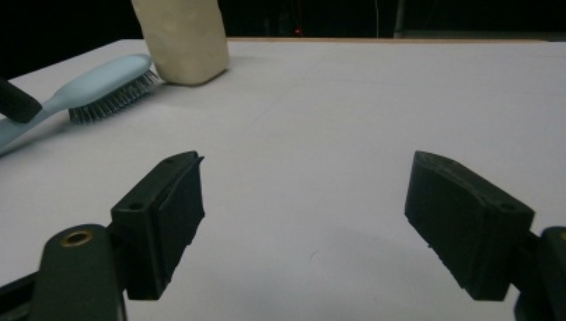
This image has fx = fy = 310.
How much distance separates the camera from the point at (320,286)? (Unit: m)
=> 0.144
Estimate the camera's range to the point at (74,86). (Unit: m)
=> 0.322
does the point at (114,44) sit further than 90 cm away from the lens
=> no
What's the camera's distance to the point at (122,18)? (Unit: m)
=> 1.320
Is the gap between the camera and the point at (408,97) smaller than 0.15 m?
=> no
